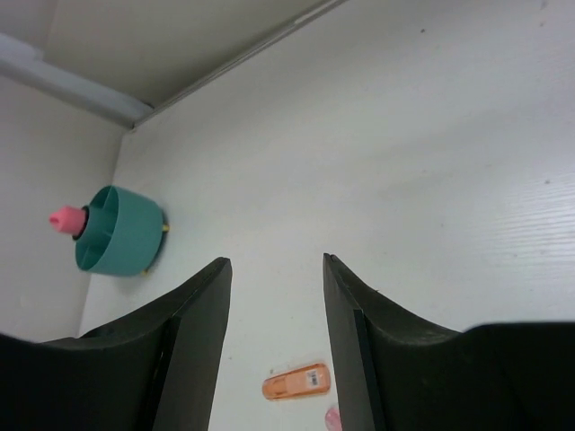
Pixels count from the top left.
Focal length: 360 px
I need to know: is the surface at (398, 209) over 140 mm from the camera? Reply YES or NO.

YES

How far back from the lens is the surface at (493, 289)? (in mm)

about 282 mm

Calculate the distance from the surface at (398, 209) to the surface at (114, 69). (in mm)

about 726 mm

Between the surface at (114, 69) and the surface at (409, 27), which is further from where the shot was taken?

the surface at (114, 69)

